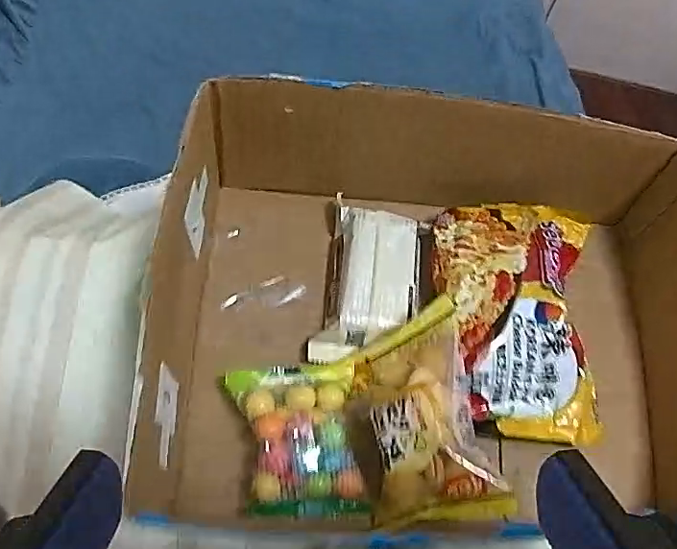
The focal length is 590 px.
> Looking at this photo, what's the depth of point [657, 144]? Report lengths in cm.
37 centimetres.
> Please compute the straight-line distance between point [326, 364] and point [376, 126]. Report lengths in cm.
15 centimetres.
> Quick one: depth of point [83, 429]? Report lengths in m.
0.33 metres.
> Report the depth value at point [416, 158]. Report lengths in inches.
16 inches.
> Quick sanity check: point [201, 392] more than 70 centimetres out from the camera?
No.
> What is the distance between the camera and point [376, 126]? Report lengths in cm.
37 centimetres.
